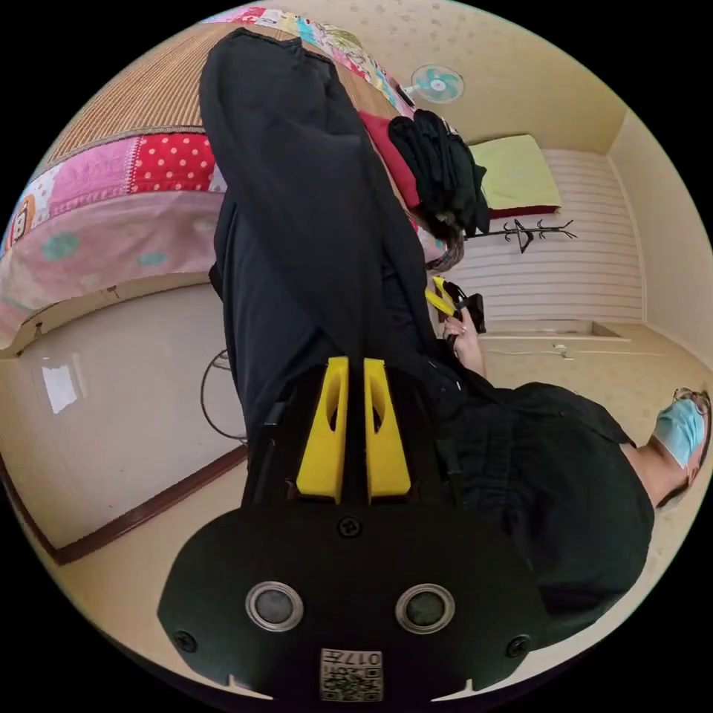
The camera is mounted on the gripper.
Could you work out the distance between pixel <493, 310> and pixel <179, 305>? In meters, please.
3.260 m

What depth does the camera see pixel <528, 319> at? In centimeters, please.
231.8 cm

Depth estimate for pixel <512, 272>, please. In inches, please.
87.3 in

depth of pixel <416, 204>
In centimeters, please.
62.3 cm

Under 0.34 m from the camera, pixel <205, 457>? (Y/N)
N

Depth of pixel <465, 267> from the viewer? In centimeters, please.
250.8 cm

